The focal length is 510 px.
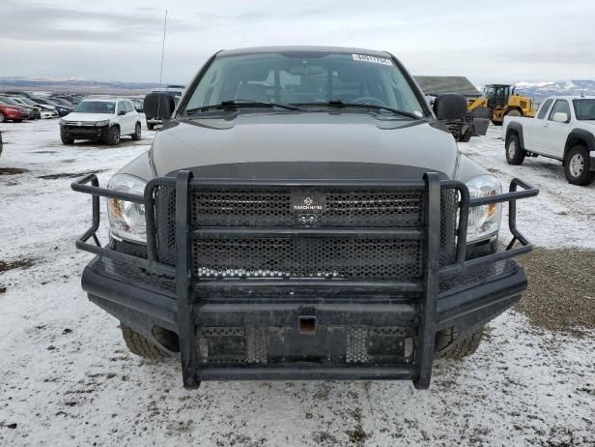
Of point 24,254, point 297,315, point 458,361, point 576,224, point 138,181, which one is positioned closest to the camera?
point 297,315

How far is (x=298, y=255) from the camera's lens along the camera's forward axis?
7.12 feet

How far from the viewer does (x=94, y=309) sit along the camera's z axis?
405cm

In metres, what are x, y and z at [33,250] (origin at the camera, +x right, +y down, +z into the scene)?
(-2.87, 0.29, 5.59)

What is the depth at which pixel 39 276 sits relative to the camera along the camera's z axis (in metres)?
4.76

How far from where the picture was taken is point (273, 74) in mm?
3741

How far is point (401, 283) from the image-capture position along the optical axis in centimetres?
214

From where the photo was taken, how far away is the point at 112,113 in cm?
1945

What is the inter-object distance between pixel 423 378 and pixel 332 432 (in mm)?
676

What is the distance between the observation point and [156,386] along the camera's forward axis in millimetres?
3008

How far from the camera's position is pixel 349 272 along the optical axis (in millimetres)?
2181

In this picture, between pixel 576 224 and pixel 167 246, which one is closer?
pixel 167 246

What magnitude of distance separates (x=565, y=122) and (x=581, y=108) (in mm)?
430

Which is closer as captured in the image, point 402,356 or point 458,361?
point 402,356

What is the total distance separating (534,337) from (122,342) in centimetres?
292

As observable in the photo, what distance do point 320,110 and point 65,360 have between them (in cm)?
229

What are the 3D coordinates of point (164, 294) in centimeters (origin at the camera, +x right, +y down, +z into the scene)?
(-58, 31, 226)

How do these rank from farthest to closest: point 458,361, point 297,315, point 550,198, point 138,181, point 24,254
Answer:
point 550,198 → point 24,254 → point 458,361 → point 138,181 → point 297,315

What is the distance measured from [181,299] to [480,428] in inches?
67.1

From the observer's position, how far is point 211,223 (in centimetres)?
216

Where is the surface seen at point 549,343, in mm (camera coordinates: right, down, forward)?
(1763, 842, 3578)

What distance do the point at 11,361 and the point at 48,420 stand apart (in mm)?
780

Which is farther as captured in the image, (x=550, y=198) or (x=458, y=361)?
(x=550, y=198)
